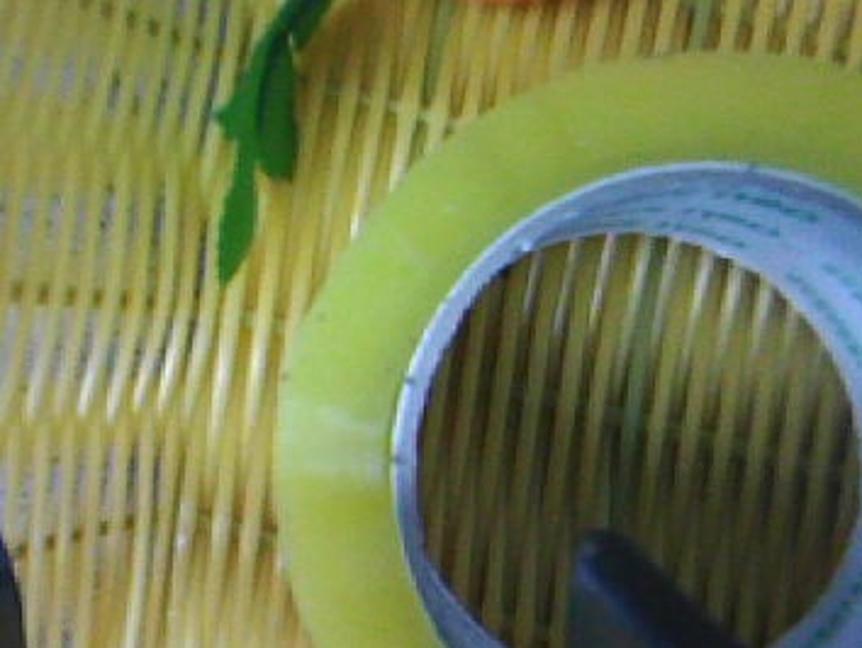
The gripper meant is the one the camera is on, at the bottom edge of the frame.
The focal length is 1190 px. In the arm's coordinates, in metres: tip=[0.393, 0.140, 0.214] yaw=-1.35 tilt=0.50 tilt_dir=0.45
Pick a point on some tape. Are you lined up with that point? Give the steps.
Tape: at (816, 176)
Where the gripper would land: (323, 586)
Gap right in the image ≈ 0.066 m
Gap up in the image ≈ 0.051 m
Image right, in the arm's axes = (cos(yaw), sin(yaw)) = (cos(-1.35), sin(-1.35)) = (0.219, -0.976)
Image up, in the arm's axes = (-sin(yaw), cos(yaw)) = (0.976, 0.219)
Move = gap right × image right + gap up × image up = 0.066 × (0.219, -0.976) + 0.051 × (0.976, 0.219) = (0.064, -0.053) m
Target = tip + move = (0.393, 0.140) + (0.064, -0.053) = (0.457, 0.087) m
Length of the move = √(0.064² + (-0.053)²) = 0.083 m
Lined up (within 0.02 m)? 0.083 ≥ 0.02, so no
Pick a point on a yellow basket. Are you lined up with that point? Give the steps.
Yellow basket: at (37, 366)
Where the gripper would land: (323, 586)
Gap right in the image ≈ -0.043 m
Gap up in the image ≈ 0.032 m
Image right, in the arm's axes = (cos(yaw), sin(yaw)) = (cos(-1.35), sin(-1.35)) = (0.219, -0.976)
Image up, in the arm's axes = (-sin(yaw), cos(yaw)) = (0.976, 0.219)
Move = gap right × image right + gap up × image up = -0.043 × (0.219, -0.976) + 0.032 × (0.976, 0.219) = (0.022, 0.049) m
Target = tip + move = (0.393, 0.140) + (0.022, 0.049) = (0.415, 0.189) m
Length of the move = √(0.022² + 0.049²) = 0.054 m
Lined up (within 0.02 m)? 0.054 ≥ 0.02, so no
